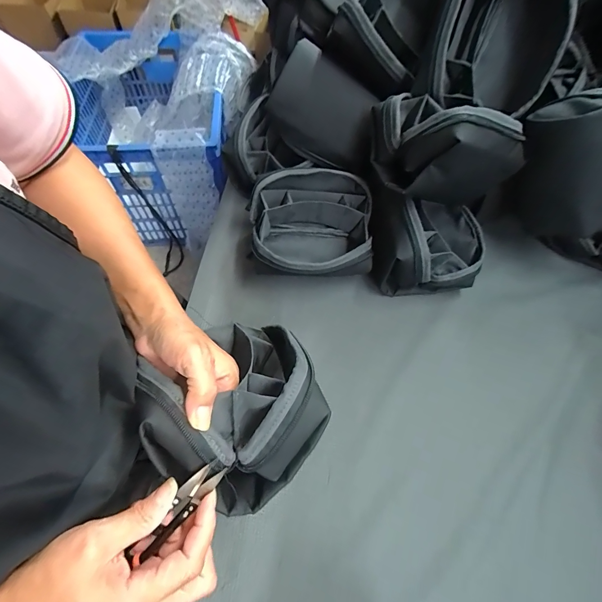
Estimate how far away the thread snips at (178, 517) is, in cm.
23.1
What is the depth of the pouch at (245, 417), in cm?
25.3
